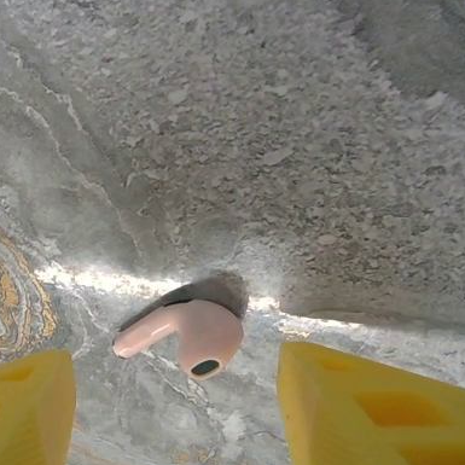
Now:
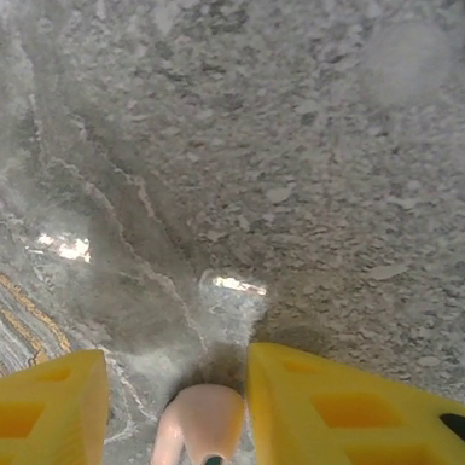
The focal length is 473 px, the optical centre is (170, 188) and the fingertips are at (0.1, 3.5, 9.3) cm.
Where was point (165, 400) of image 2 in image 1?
[112, 310]
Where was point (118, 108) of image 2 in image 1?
[44, 36]
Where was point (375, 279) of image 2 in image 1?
[268, 165]
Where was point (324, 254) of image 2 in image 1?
[222, 146]
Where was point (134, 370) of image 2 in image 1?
[83, 281]
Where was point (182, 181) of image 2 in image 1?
[101, 94]
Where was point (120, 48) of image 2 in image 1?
out of view
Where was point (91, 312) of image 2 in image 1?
[42, 228]
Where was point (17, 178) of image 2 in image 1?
out of view
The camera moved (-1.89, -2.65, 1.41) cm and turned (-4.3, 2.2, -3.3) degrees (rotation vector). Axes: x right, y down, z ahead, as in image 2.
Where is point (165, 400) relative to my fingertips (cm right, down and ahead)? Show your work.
Same point in image 1: (112, 310)
Lens distortion: small
Corrected for the turn = (112, 310) rotated by (4.3, -2.2, 3.3) degrees = (89, 269)
Disparity in y = 269 - 400 = -131 px
Pixels from centre = 269 - 188 = 81 px
Depth = (focal length · move down - pixels from centre · move ahead) / disparity = (473 · (-2.65) - 81 · 1.41) / (-131) = (-1253.45 - 114.21) / (-131) = -1367.66 / (-131) = 10.4 cm
Right of the camera = (x - centre x) · depth / focal length = (165 - 170) · 10.4 / 473 = -0.1 cm
Down from the camera = (y - centre y) · depth / focal length = (400 - 188) · 10.4 / 473 = 4.7 cm
Offset = (right, down, depth) - fingertips = (-0.1, 4.7, 10.4) - (0.1, 3.5, 9.3) = (-0.2, 1.2, 1.1) cm
Is that point where the fingertips would close? maybe
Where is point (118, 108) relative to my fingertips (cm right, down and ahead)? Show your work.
Same point in image 1: (44, 36)
Lens distortion: small
Corrected for the turn = (44, 36) rotated by (4.3, -2.2, 3.3) degrees = (31, -14)
Disparity in y = -14 - 108 = -122 px
Pixels from centre = -14 - 188 = -202 px
Depth = (focal length · move down - pixels from centre · move ahead) / disparity = (473 · (-2.65) - (-202) · 1.41) / (-122) = (-1253.45 - (-284.82)) / (-122) = -968.63 / (-122) = 7.9 cm
Right of the camera = (x - centre x) · depth / focal length = (118 - 170) · 7.9 / 473 = -0.9 cm
Down from the camera = (y - centre y) · depth / focal length = (108 - 188) · 7.9 / 473 = -1.3 cm
Offset = (right, down, depth) - fingertips = (-0.9, -1.3, 7.9) - (0.1, 3.5, 9.3) = (-1.0, -4.8, -1.4) cm
Is that point where the fingertips would close? no
